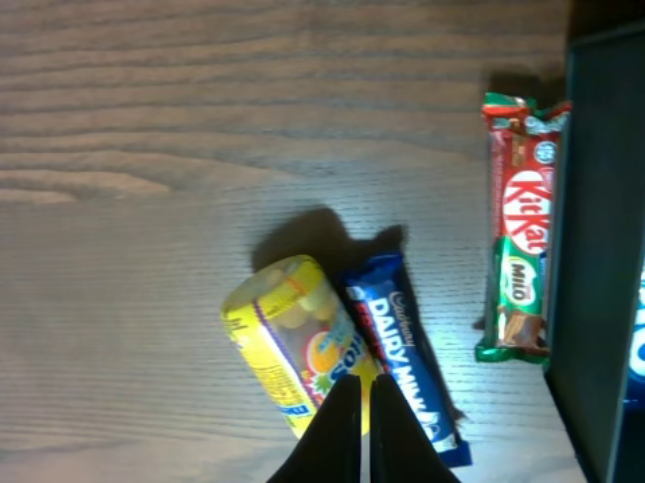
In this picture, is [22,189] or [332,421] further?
[22,189]

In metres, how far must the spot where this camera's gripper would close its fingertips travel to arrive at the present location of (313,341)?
0.11

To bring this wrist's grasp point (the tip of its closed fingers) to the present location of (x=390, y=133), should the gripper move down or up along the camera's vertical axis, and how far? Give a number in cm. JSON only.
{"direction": "up", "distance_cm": 8.7}

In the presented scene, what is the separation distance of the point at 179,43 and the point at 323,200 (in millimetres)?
104

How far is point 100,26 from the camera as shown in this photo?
0.738 ft

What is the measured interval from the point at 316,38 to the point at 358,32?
20mm

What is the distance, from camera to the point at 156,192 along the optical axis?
25.2 cm

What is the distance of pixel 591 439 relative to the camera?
0.584ft

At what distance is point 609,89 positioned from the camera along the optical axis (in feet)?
0.50

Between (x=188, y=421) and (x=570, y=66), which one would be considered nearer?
(x=570, y=66)

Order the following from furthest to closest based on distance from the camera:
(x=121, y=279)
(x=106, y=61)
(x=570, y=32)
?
(x=121, y=279) > (x=106, y=61) > (x=570, y=32)

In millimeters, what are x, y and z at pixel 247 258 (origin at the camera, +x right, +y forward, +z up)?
(-42, 255, -10)

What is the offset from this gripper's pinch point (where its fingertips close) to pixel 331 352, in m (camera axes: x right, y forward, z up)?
(-0.003, 0.114, -0.019)

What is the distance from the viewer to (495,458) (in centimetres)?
27.2

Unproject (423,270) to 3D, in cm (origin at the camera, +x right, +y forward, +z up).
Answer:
(5.6, 23.5, -1.6)

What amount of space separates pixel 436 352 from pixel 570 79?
160 millimetres

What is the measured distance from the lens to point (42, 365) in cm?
32.0

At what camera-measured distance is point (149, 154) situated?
0.24 m

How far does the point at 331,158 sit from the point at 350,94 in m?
0.03

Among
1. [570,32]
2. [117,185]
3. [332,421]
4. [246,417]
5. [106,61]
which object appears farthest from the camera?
[246,417]

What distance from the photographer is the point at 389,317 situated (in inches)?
8.88

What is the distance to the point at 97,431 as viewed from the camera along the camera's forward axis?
0.33 m

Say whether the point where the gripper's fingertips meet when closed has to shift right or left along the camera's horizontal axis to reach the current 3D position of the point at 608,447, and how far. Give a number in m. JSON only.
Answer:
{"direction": "right", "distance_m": 0.107}

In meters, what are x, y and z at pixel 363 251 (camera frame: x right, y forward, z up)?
(0.023, 0.239, -0.006)

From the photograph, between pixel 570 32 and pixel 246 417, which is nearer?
pixel 570 32

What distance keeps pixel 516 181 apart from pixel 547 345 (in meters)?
0.09

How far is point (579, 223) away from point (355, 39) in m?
0.13
